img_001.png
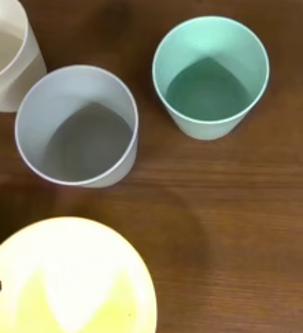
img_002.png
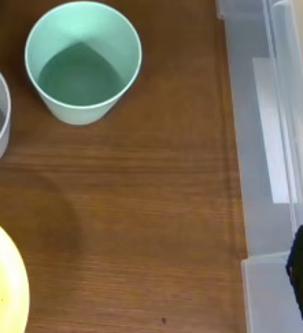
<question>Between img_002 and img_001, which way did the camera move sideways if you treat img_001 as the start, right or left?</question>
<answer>right</answer>
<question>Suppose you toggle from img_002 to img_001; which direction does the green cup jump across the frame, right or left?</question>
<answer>right</answer>
